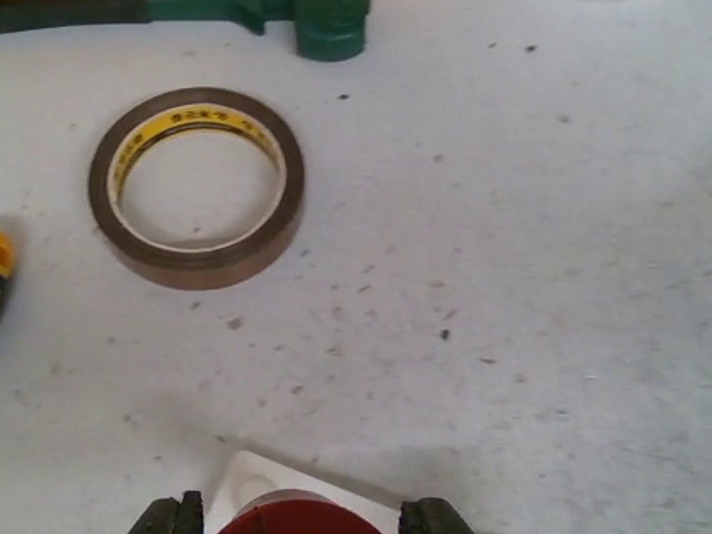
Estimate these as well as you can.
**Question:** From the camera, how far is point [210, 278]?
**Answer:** 28.0 centimetres.

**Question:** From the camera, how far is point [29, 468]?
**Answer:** 24.8 centimetres.

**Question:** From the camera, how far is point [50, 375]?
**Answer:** 26.6 centimetres.

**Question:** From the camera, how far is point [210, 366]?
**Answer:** 27.3 centimetres.

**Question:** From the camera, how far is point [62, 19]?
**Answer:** 34.6 centimetres.

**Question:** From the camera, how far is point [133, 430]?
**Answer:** 25.8 centimetres.

